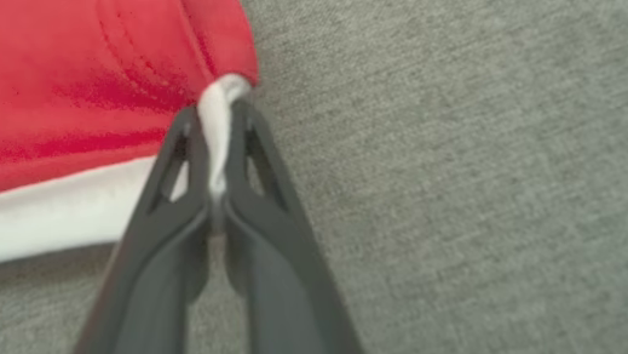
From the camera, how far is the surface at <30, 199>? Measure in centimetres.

Roughly 13.0cm.

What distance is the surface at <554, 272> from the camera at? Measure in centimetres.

It's about 11.2cm away.

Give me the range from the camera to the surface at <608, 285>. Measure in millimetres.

About 110mm.

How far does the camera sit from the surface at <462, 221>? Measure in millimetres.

Maybe 118mm.

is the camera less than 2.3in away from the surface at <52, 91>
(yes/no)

no

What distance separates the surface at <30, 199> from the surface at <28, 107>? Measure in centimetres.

My estimate is 2.6cm.

